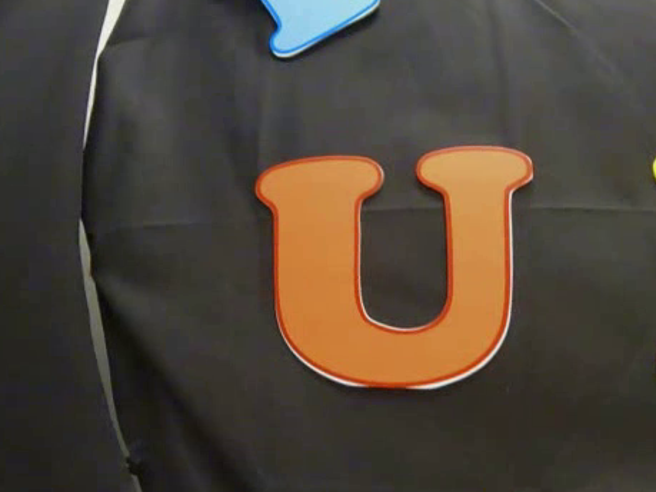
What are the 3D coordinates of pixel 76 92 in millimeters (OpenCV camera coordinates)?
(-401, -296, 611)

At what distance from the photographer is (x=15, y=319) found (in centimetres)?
50.9

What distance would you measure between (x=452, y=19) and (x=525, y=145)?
8.84 inches

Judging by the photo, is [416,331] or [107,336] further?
[107,336]

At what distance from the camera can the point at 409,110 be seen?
0.522m

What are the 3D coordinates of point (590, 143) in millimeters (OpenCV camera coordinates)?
(285, -145, 443)

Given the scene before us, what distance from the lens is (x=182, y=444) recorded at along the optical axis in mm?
590

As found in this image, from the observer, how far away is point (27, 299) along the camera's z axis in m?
0.529

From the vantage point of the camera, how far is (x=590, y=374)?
413 millimetres

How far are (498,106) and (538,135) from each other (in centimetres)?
6.0

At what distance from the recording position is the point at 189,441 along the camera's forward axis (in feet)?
1.913

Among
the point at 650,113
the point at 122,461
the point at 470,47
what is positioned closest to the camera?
the point at 650,113

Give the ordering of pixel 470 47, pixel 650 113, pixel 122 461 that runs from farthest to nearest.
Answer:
pixel 122 461 → pixel 470 47 → pixel 650 113

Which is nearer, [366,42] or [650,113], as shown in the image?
[650,113]

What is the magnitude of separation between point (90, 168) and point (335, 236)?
428 millimetres

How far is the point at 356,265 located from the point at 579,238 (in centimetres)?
25.1

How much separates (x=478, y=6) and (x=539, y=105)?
18.8cm

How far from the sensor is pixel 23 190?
542 millimetres

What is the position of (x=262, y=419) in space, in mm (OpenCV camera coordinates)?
(-89, 244, 535)

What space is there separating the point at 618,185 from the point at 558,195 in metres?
0.073

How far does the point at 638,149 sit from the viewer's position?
422 mm

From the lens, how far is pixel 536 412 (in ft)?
1.399
